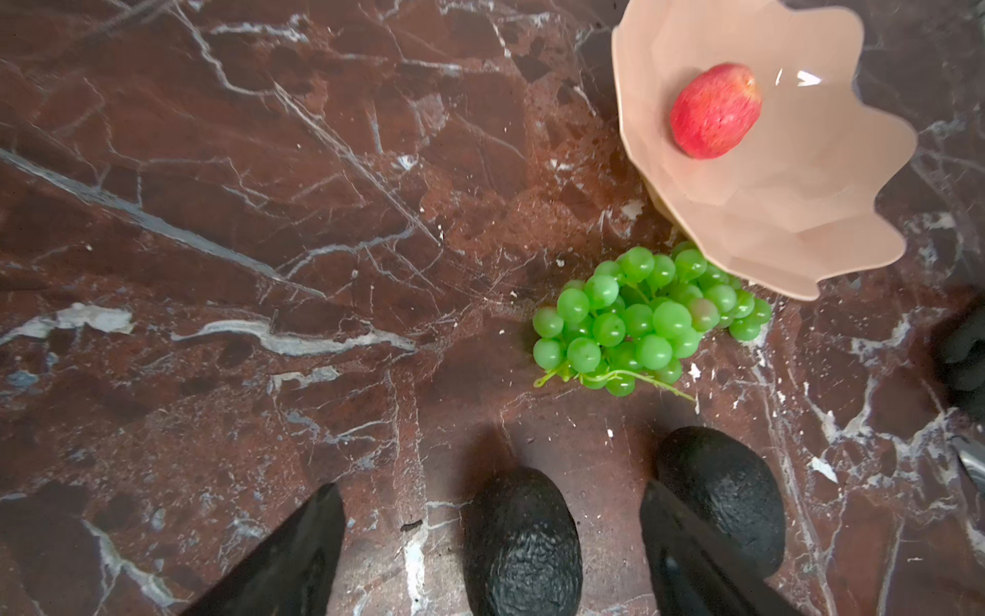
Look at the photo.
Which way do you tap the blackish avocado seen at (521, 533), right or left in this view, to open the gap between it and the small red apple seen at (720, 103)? Left.
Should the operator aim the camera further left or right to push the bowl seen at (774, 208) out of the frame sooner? Left.
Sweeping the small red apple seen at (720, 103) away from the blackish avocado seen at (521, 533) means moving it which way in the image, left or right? Right.
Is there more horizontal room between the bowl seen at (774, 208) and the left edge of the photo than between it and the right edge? Yes.
